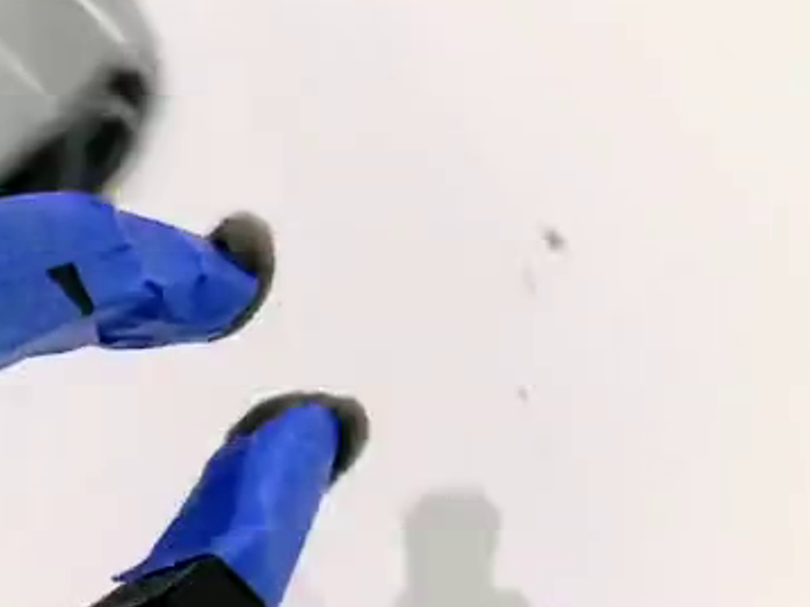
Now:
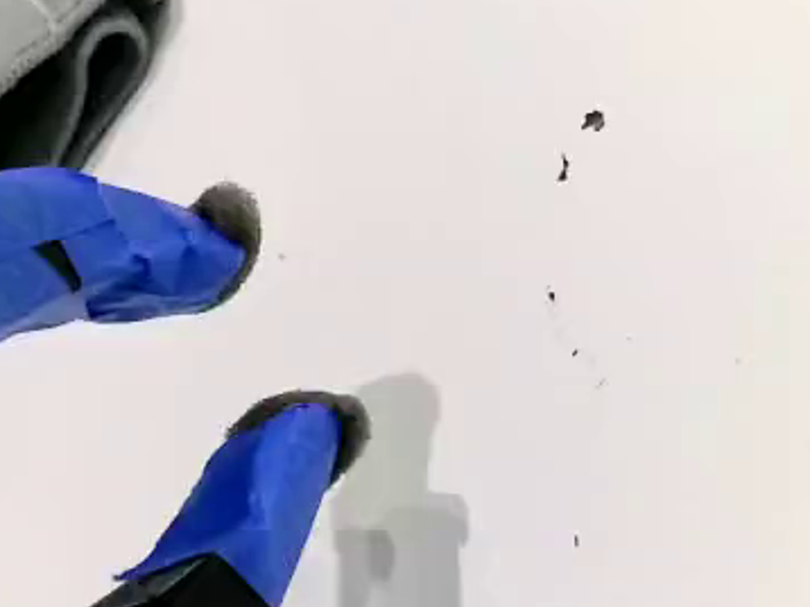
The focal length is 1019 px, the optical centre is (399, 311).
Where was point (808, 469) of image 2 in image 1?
[691, 425]
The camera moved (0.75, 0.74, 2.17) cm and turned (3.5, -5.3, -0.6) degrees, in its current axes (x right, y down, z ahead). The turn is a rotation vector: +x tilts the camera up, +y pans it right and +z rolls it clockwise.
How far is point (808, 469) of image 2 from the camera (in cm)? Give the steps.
Match in image 1: (691, 425)
Lens distortion: small
Without the rotation = (691, 425) rotated by (-3.5, 5.3, 0.6) degrees = (798, 497)
Disparity in y = 497 - 469 = 28 px
Pixels from centre = 497 - 311 = 186 px
Depth = (focal length * move down - pixels from centre * move ahead) / disparity = (1019 * 0.74 - 186 * 2.17) / 28 = (754.06 - 403.62) / 28 = 350.44 / 28 = 12.5 cm
